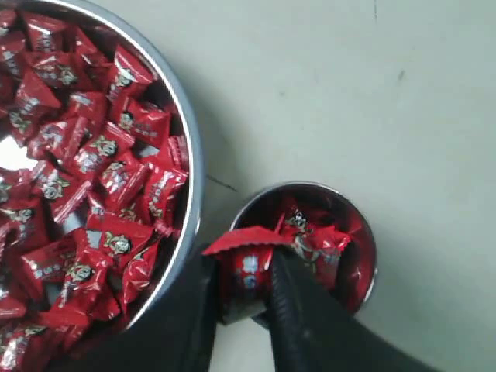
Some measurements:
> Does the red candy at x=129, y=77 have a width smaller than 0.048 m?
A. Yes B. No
A.
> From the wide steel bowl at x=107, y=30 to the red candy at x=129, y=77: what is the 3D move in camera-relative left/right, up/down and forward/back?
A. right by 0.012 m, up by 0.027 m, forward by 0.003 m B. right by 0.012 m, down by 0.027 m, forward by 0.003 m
B.
